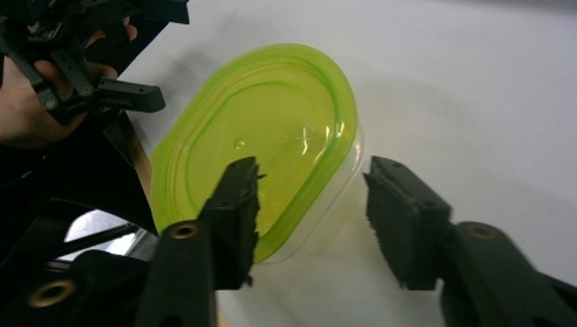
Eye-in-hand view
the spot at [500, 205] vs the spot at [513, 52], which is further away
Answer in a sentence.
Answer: Of the pair the spot at [500, 205] and the spot at [513, 52], the one farther out is the spot at [513, 52].
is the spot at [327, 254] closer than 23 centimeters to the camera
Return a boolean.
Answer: True
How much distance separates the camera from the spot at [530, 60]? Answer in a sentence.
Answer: The camera is separated from the spot at [530, 60] by 13.8 centimeters.
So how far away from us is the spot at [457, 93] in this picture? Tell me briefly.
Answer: The spot at [457, 93] is at a depth of 15.0 centimeters.
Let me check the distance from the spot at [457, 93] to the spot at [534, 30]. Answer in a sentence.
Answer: The spot at [457, 93] and the spot at [534, 30] sit about 4.4 centimeters from each other.
